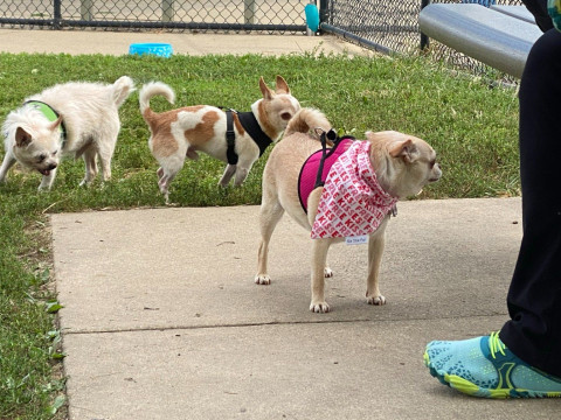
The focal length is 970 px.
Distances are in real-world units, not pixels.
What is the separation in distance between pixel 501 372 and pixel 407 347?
0.55 m

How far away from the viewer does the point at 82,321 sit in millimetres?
3671

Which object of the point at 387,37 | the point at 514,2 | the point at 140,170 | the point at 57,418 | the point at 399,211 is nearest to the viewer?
the point at 57,418

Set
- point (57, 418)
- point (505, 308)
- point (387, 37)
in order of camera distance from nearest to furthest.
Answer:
point (57, 418)
point (505, 308)
point (387, 37)

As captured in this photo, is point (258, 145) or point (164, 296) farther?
point (258, 145)

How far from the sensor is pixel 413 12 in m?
10.5

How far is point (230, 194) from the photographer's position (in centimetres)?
569

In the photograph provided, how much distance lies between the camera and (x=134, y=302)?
12.8 ft

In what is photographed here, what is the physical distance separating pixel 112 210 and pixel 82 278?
125 cm

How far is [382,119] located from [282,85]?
1.35m

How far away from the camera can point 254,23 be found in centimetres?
1333

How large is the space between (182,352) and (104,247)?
1.39m

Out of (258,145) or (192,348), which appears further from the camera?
(258,145)

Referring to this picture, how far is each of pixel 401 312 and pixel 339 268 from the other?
64 centimetres

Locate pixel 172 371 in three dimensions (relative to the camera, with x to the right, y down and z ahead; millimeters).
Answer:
(-361, 540, 3223)

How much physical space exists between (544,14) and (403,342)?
129cm

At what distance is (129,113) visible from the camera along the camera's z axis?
25.7 feet

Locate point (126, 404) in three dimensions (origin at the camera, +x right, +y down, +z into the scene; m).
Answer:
(-0.47, 0.60, 2.97)

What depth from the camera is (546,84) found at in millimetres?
2789

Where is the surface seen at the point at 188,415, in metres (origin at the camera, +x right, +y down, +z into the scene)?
(-0.28, 0.62, 2.90)

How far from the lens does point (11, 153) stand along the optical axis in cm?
599

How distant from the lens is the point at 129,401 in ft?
9.80

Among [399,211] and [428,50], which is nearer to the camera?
[399,211]
